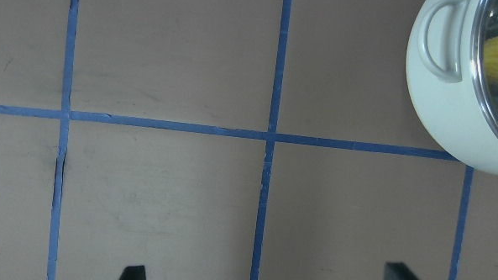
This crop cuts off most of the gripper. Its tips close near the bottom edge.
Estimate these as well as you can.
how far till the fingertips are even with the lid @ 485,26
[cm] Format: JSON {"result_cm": 16.6}
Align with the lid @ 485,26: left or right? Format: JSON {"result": "right"}
